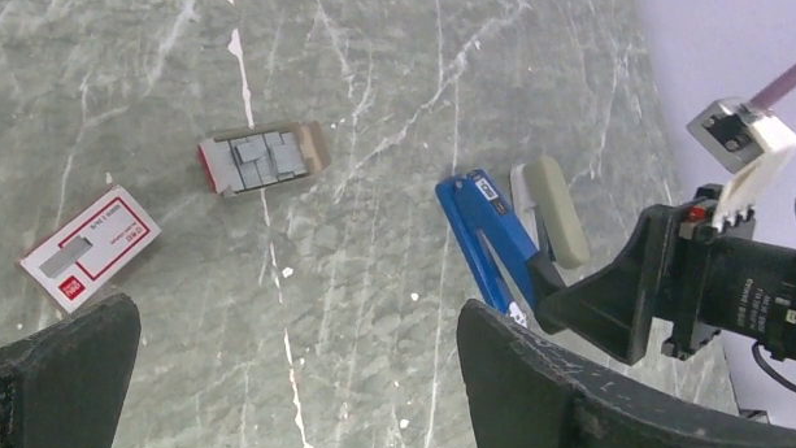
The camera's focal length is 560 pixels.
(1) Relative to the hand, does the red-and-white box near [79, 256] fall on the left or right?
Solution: Left
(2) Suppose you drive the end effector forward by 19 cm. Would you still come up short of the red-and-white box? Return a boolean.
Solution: False
